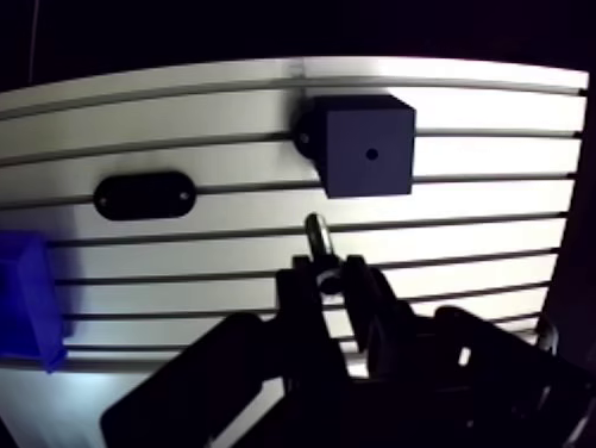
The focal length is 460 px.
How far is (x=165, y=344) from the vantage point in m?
0.521

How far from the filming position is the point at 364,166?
370 millimetres

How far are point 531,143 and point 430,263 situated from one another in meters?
0.180

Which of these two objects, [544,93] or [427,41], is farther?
[427,41]

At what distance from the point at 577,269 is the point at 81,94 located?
6.828 feet

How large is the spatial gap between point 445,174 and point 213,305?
0.291 metres

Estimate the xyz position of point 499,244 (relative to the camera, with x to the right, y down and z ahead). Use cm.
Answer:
(23.9, 2.4, 50.4)

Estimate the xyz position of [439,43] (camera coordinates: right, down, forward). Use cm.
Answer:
(45.7, -56.4, 131.5)

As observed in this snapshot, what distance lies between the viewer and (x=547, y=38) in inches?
52.72

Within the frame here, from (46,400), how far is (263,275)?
36.9cm

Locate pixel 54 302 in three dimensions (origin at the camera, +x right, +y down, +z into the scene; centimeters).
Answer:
(-27.8, 9.0, 46.5)

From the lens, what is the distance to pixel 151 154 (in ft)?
1.372

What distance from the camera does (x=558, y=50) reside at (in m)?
1.360

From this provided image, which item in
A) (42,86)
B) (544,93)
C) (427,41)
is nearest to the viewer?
(42,86)

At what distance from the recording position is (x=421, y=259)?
50.1 centimetres

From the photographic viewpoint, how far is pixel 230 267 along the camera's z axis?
48.0cm

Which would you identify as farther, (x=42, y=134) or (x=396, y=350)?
(x=42, y=134)

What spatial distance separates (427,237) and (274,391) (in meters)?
0.272

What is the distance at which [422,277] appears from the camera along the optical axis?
1.680 feet

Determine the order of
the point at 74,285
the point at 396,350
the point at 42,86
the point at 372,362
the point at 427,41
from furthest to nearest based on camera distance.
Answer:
the point at 427,41
the point at 74,285
the point at 42,86
the point at 372,362
the point at 396,350

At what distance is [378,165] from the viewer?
372 millimetres

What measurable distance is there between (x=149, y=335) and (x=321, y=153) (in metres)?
0.304

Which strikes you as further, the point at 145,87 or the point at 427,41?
the point at 427,41
